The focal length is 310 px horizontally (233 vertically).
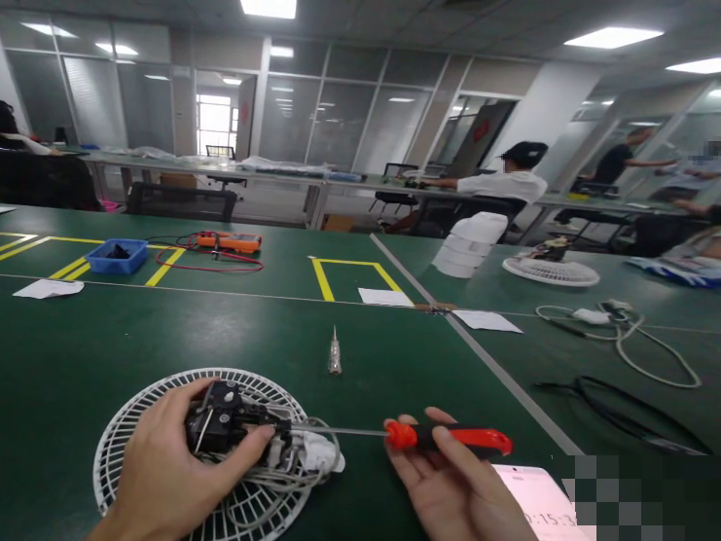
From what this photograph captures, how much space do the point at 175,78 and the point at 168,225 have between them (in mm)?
5440

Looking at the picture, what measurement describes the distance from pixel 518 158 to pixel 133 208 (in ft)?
9.172

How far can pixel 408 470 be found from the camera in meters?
0.293

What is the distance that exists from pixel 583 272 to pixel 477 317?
509 mm

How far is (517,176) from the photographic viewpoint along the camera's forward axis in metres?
2.822

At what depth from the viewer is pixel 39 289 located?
42.9 centimetres

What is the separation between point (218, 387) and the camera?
249 mm

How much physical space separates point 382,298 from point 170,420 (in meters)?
0.554

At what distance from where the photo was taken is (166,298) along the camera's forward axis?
0.522m

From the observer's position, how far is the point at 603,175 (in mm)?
5988

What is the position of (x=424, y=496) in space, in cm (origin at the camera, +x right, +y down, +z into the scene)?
(5.2, 25.7, 28.1)

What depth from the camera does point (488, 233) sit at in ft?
2.954

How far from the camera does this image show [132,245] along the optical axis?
62.3cm

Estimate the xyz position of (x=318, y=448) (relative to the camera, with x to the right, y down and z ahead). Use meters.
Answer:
(-0.035, 0.210, 0.265)

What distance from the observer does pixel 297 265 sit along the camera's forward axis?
815 mm

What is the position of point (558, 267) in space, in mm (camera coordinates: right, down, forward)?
(527, -5, 1083)

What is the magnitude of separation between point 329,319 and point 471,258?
50.3 cm
